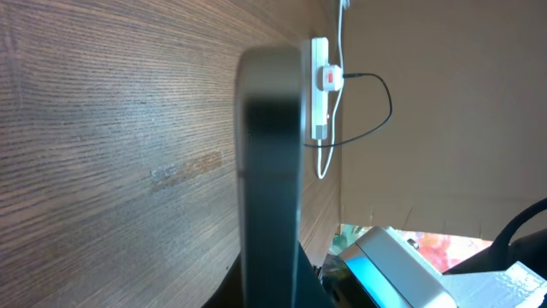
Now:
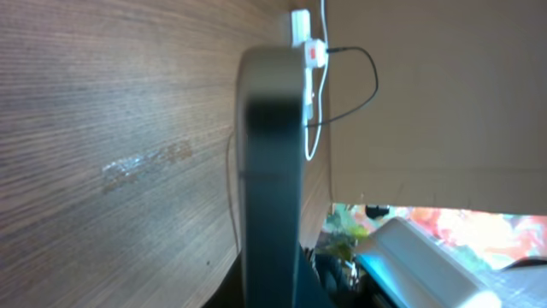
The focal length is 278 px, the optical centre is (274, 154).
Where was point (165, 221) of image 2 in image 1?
[195, 223]
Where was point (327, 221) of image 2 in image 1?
[334, 242]
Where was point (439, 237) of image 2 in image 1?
[448, 267]
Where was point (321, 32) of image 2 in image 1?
[338, 58]
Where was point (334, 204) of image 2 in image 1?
[342, 225]
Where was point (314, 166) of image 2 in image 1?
[325, 185]
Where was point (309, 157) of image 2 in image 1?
[321, 176]
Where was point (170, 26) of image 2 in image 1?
[212, 51]
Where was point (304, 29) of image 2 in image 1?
[322, 55]
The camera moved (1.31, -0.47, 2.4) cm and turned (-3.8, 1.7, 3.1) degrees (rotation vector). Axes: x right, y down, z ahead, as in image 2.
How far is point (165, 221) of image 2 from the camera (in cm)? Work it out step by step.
Same point in image 1: (195, 223)
Lens distortion: small
Corrected for the turn = (195, 223) rotated by (3.8, -1.7, -3.1) degrees = (191, 209)
Disparity in x = 191 - 165 = 26 px
Pixels from centre = 191 - 274 = -83 px
Depth = (focal length × move right - pixels from centre × move ahead) / disparity = (278 × 1.31 - (-83) × 2.4) / 26 = (364.18 - (-199.2)) / 26 = 563.38 / 26 = 21.7 cm
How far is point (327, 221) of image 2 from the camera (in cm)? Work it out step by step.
Same point in image 1: (334, 242)
Lens distortion: small
Corrected for the turn = (334, 242) rotated by (3.8, -1.7, -3.1) degrees = (328, 219)
Disparity in y = 219 - 221 = -2 px, too small to triangulate
Estimated depth ≈ 270.6 cm
